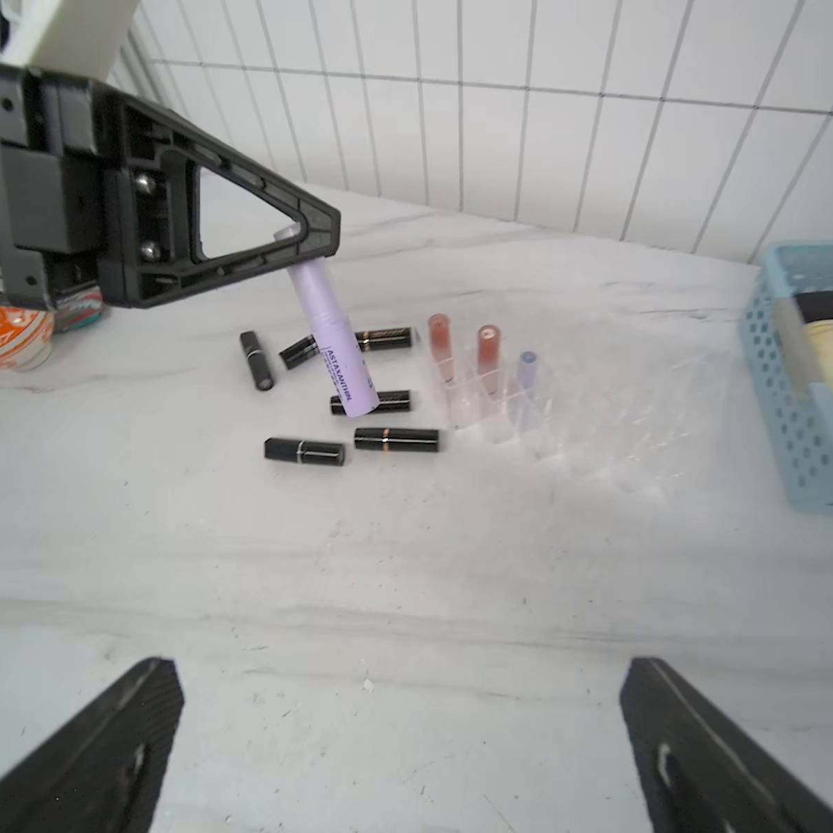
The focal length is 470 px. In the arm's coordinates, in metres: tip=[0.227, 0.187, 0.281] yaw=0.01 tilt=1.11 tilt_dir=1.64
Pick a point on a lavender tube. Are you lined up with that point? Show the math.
Lavender tube: at (333, 334)
Spot straight below the gripper: (450, 759)
Error right in the image ≈ -0.039 m
Error up in the image ≈ 0.146 m
Image right, in the arm's axes = (cos(yaw), sin(yaw)) = (cos(0.01), sin(0.01)) = (1.000, 0.010)
Image up, in the arm's axes = (-sin(yaw), cos(yaw)) = (-0.010, 1.000)
Move = error right × image right + error up × image up = -0.039 × (1.000, 0.010) + 0.146 × (-0.010, 1.000) = (-0.040, 0.146) m
Goal = tip + move = (0.227, 0.187) + (-0.040, 0.146) = (0.187, 0.333) m
Distance to move = √((-0.040)² + 0.146²) = 0.151 m
Lined up (within 0.02 m)? 0.151 ≥ 0.02, so no
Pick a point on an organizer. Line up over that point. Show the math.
Organizer: at (819, 487)
Spot straight below the gripper: (450, 759)
Error right in the image ≈ 0.273 m
Error up in the image ≈ 0.147 m
Image right, in the arm's axes = (cos(yaw), sin(yaw)) = (cos(0.01), sin(0.01)) = (1.000, 0.010)
Image up, in the arm's axes = (-sin(yaw), cos(yaw)) = (-0.010, 1.000)
Move = error right × image right + error up × image up = 0.273 × (1.000, 0.010) + 0.147 × (-0.010, 1.000) = (0.272, 0.150) m
Goal = tip + move = (0.227, 0.187) + (0.272, 0.150) = (0.499, 0.337) m
Distance to move = √(0.272² + 0.150²) = 0.311 m
Already lined up (within 0.02 m)? 0.311 ≥ 0.02, so no
